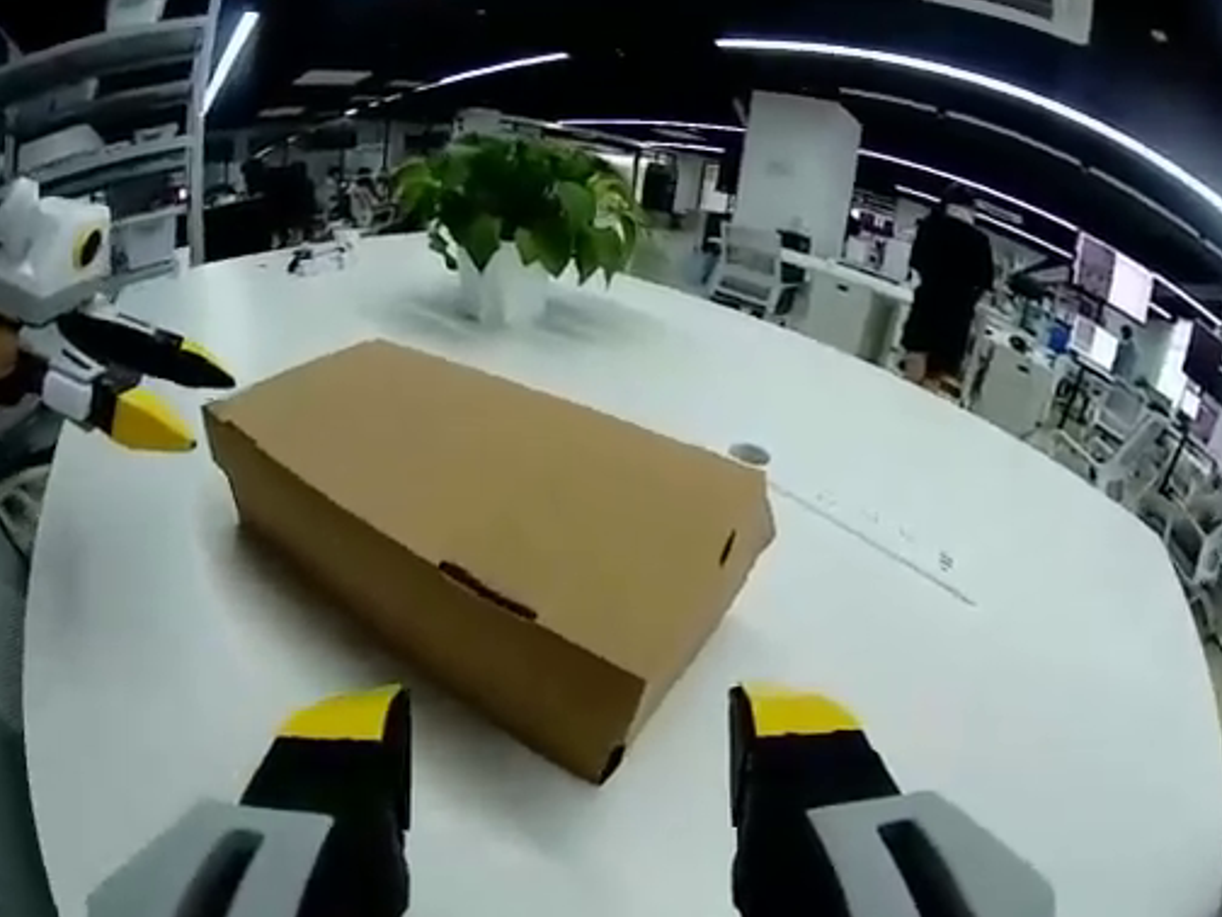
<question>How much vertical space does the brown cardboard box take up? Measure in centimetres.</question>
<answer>9.2 centimeters</answer>
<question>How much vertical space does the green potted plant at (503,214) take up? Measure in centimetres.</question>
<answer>25.3 centimeters</answer>
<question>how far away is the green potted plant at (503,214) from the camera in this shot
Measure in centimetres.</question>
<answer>61.0 centimeters</answer>
